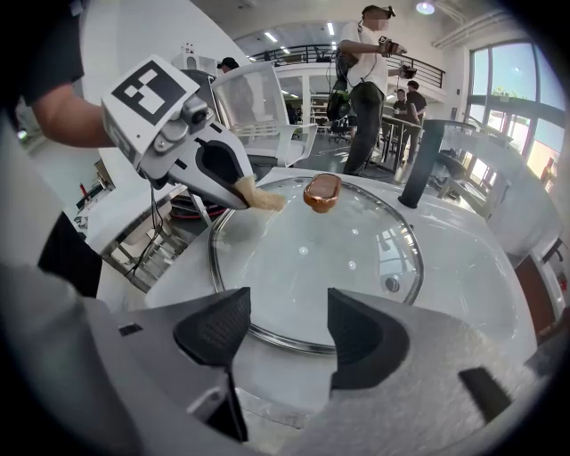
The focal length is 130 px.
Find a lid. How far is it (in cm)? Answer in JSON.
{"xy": [297, 252], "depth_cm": 17.4}
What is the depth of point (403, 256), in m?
0.148
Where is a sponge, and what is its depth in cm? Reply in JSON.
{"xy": [258, 199], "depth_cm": 14.9}
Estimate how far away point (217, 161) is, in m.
0.158
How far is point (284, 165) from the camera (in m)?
0.721
